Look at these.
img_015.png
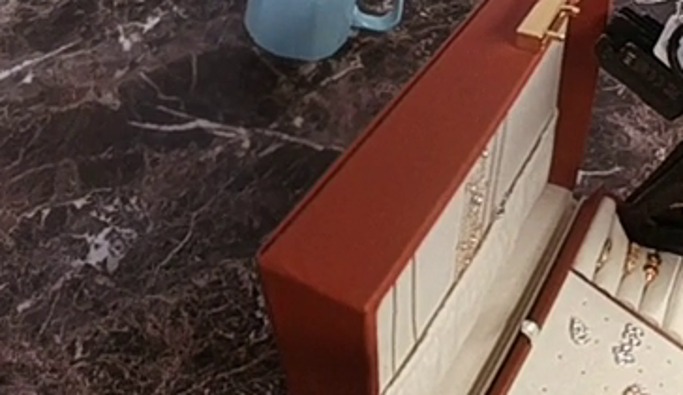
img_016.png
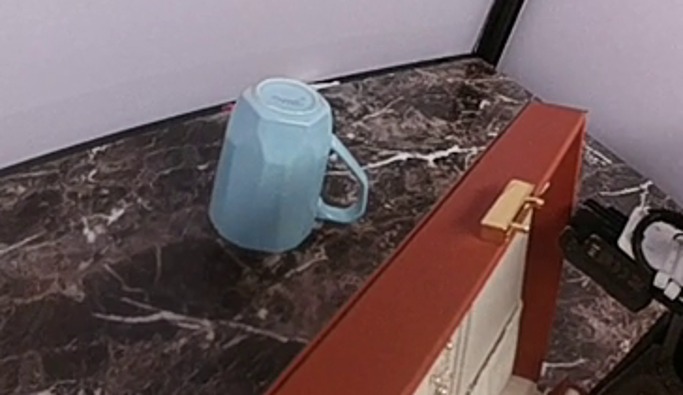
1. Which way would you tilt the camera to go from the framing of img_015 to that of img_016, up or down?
up
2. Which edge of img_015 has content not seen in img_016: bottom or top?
bottom
